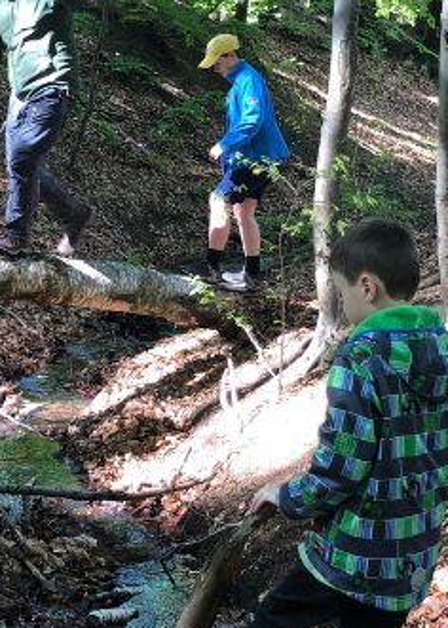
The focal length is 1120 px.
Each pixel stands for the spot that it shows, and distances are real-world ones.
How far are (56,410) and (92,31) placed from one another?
10023mm

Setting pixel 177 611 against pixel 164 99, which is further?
pixel 164 99

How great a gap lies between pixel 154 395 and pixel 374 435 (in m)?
5.54

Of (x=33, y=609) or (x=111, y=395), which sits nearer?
(x=33, y=609)

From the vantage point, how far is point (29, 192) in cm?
805

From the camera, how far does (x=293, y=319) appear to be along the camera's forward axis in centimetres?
962

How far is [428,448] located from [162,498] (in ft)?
14.5

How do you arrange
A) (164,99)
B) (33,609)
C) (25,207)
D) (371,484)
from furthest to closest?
(164,99), (25,207), (33,609), (371,484)

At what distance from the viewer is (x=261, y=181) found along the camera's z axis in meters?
8.75

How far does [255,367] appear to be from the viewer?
350 inches

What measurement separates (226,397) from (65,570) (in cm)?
232

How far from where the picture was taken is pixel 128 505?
759 cm

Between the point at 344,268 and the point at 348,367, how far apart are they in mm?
340

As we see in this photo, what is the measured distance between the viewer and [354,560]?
11.3 feet

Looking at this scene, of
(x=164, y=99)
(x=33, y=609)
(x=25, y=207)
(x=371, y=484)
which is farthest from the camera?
(x=164, y=99)

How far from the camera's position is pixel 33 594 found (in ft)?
19.7

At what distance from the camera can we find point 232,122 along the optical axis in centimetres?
851

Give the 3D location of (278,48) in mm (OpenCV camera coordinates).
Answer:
(1078, -5342, 22576)

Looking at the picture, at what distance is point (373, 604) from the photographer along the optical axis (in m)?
3.46

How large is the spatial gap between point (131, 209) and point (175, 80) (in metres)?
5.10

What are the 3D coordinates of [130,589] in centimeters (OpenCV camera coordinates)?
(-54, 158, 639)

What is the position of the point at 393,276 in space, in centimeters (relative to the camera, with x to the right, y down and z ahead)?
(52, -12, 348)

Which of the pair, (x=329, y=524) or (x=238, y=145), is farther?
(x=238, y=145)
